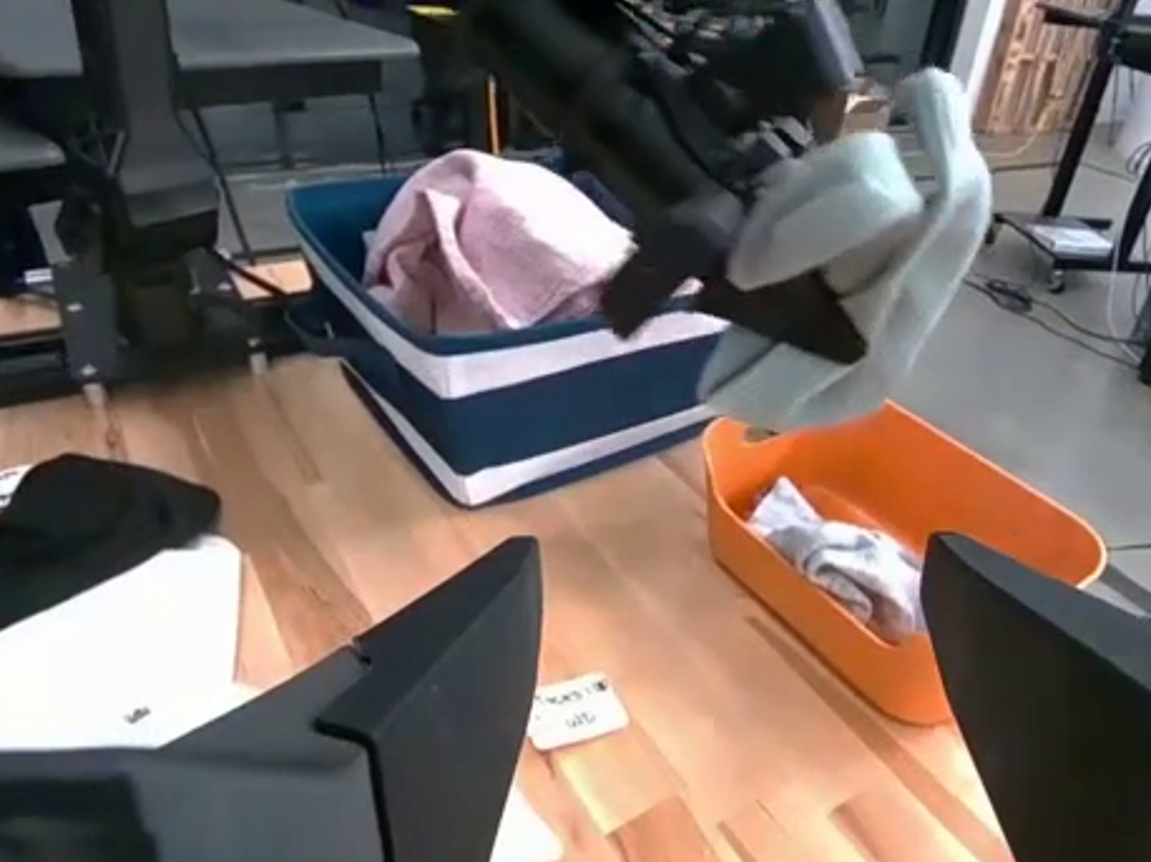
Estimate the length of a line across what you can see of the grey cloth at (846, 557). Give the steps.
Physical size ≈ 3.8 cm
Edges: (824, 587), (867, 529)
Size in the image = sqrt((867 - 824)^2 + (587 - 529)^2) = 72 px
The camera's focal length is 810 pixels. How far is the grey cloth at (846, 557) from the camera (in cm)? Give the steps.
Depth = focal length * physical size / size in the image = 810 * 3.8 / 72 = 42.8 cm
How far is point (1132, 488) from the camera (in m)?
2.248
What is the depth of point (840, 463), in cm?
56.1
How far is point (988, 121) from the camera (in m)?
4.998
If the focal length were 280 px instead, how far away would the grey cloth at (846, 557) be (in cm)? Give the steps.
Depth = focal length * physical size / size in the image = 280 * 3.8 / 72 = 14.8 cm
